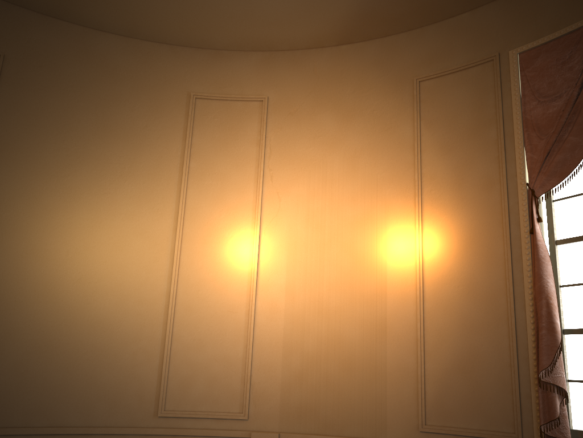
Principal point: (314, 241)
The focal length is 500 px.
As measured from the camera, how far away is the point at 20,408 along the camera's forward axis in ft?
12.2

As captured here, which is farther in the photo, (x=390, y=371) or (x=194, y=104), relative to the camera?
(x=194, y=104)

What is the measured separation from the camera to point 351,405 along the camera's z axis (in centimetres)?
384

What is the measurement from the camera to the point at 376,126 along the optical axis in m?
4.33

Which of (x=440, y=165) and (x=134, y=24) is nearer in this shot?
(x=440, y=165)

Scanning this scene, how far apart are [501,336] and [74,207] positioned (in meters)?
3.46

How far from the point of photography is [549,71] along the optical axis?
356 centimetres

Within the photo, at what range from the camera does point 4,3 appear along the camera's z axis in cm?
422

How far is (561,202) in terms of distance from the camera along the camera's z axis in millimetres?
3599

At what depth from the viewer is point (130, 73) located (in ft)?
15.0

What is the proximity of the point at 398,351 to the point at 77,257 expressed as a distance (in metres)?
2.66

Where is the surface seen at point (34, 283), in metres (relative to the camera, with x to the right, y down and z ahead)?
(-2.18, 0.32, 3.93)

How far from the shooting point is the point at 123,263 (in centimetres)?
418

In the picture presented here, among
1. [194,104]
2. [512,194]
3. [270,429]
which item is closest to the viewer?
[512,194]

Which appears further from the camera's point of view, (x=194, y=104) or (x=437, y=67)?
(x=194, y=104)

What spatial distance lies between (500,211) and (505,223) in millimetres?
108

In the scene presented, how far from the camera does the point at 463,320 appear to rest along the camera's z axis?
3.62 meters

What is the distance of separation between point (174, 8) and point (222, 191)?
1.57 meters

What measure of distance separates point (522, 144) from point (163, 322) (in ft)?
10.1

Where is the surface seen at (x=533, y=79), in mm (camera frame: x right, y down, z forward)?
(1584, -1176, 3653)

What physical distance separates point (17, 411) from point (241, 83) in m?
3.26

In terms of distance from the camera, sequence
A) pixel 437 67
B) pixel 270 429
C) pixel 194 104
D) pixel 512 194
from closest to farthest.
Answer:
pixel 512 194 < pixel 270 429 < pixel 437 67 < pixel 194 104

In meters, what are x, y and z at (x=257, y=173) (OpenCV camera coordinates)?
(-0.51, -0.61, 4.47)
